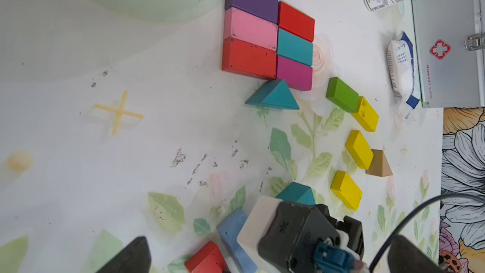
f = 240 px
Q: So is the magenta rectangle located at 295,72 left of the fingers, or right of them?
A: Right.
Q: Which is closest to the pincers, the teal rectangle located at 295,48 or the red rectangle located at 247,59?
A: The red rectangle.
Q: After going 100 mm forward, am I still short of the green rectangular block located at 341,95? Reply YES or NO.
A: YES.
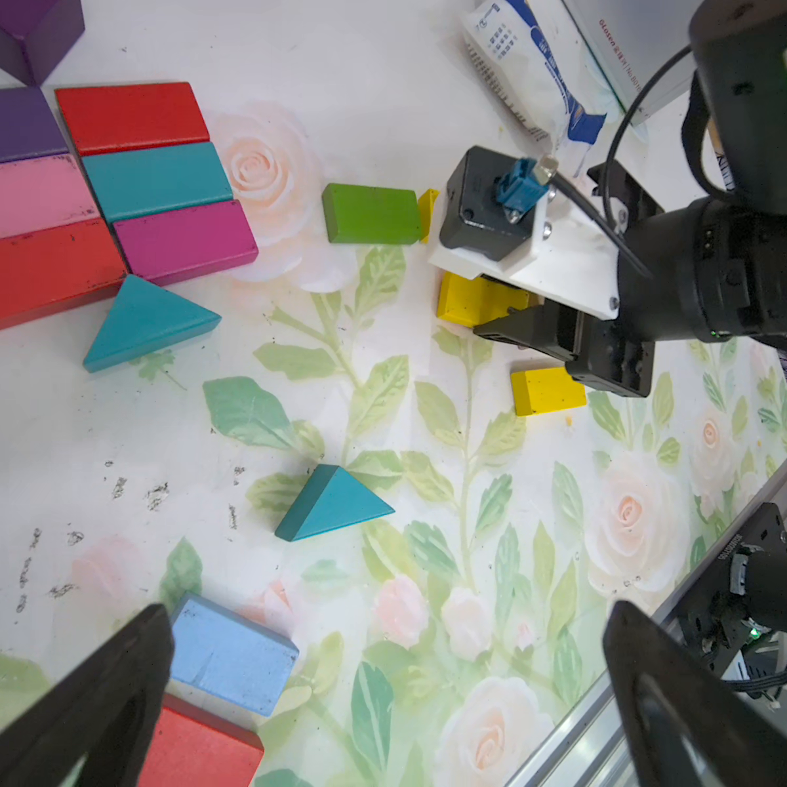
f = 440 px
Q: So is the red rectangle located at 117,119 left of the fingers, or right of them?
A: Left.
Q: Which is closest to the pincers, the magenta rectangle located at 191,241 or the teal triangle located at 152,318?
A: The teal triangle.
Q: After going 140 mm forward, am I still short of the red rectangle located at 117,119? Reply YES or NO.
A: YES.
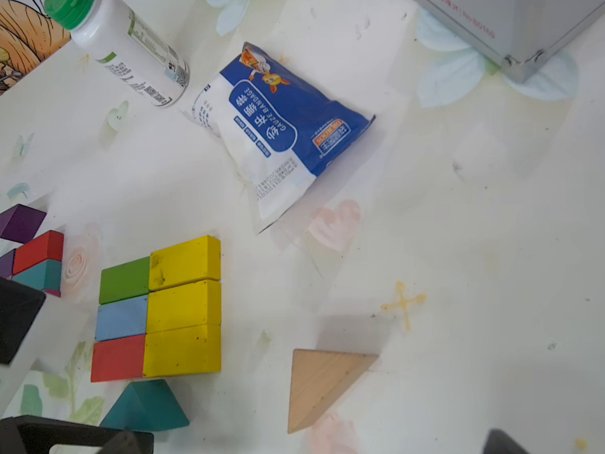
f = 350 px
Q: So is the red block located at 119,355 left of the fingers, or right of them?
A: Left.
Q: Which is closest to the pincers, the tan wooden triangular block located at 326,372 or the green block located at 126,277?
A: The tan wooden triangular block.
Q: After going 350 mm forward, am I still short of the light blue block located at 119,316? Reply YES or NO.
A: NO.
